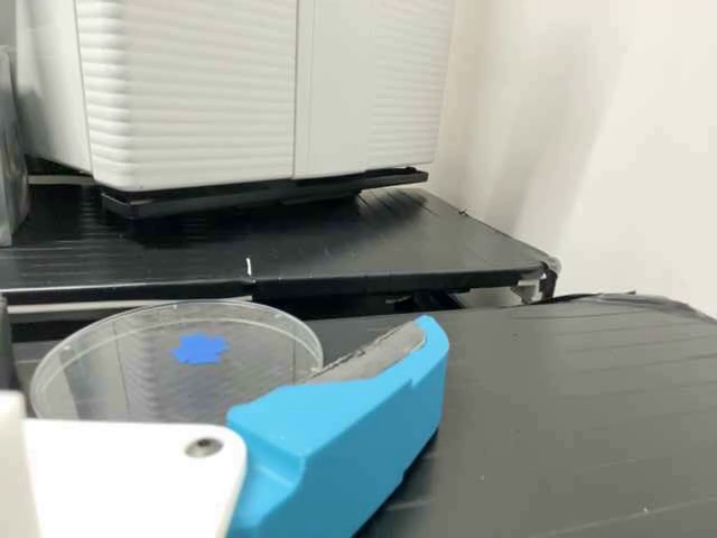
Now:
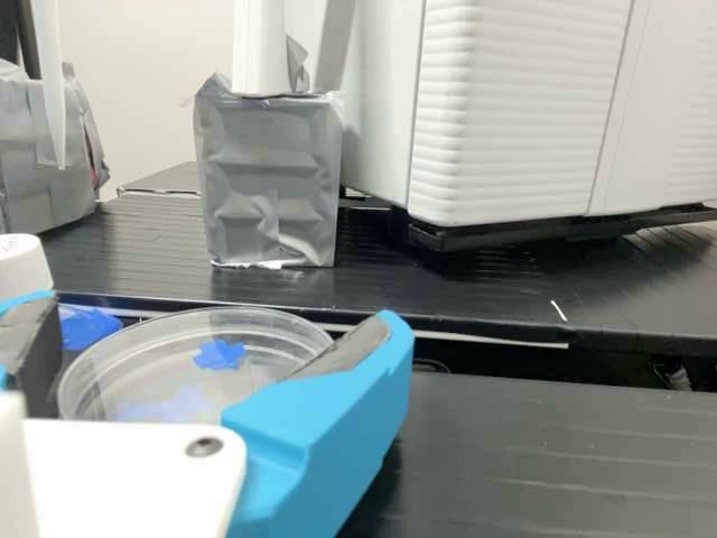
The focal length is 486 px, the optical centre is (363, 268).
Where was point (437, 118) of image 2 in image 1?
[101, 73]
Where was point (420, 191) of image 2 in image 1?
[99, 154]
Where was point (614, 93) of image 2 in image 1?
[297, 60]
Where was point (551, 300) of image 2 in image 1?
[247, 258]
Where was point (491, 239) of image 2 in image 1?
[193, 204]
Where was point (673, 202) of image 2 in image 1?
[379, 165]
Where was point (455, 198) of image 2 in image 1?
[133, 161]
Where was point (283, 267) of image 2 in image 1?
out of view
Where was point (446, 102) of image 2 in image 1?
[105, 56]
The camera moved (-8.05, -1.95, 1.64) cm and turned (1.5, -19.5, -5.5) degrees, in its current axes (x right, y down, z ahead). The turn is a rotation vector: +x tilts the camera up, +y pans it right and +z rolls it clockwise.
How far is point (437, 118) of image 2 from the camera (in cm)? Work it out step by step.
In image 1: (101, 73)
Lens distortion: small
With the camera's turn undone = (101, 73) rotated by (-1.5, 19.5, 5.5) degrees = (305, 93)
Parallax in x = 305 − 437 = -132 px
Pixels from centre = 305 − 363 = -58 px
Depth = (focal length × move right − pixels from centre × move ahead) ÷ parallax = (486 × (-8.05) − (-58) × 1.64) ÷ (-132) = (-3912.3 − (-95.12)) ÷ (-132) = -3817.18 ÷ (-132) = 28.9 cm
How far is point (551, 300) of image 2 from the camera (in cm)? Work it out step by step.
In image 1: (247, 258)
Lens distortion: small
With the camera's turn undone = (247, 258) rotated by (-1.5, 19.5, 5.5) degrees = (415, 268)
Parallax in x = 415 − 551 = -136 px
Pixels from centre = 415 − 363 = 52 px
Depth = (focal length × move right − pixels from centre × move ahead) ÷ parallax = (486 × (-8.05) − 52 × 1.64) ÷ (-136) = (-3912.3 − 85.28) ÷ (-136) = -3997.58 ÷ (-136) = 29.4 cm
